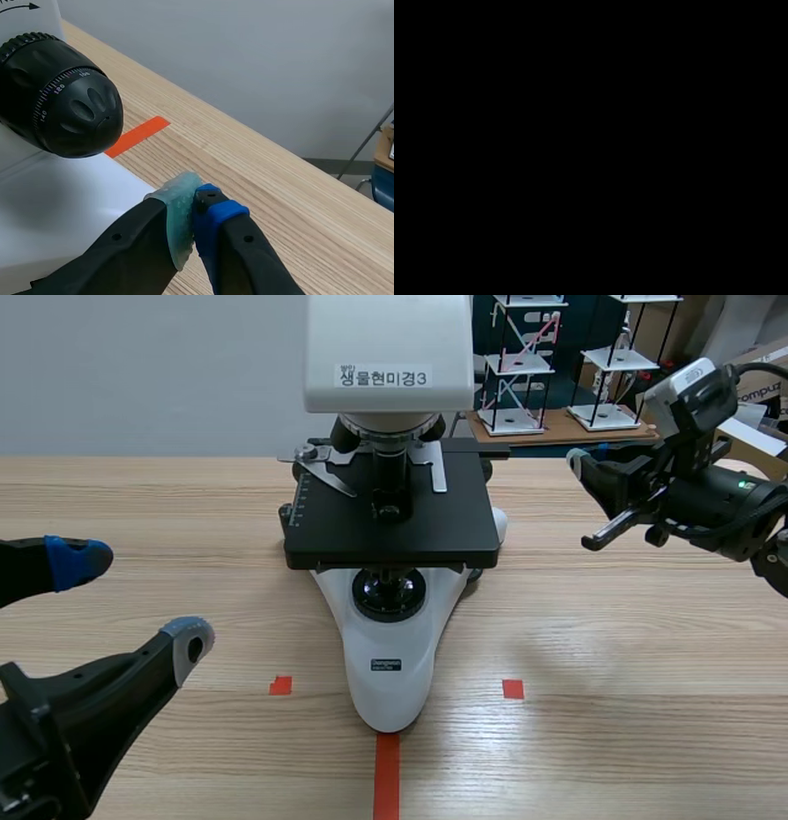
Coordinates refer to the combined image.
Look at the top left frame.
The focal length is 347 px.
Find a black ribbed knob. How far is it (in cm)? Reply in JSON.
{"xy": [54, 97], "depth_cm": 15.8}
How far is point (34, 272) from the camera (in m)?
0.213
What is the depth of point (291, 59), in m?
1.081
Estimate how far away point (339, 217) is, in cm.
34.6
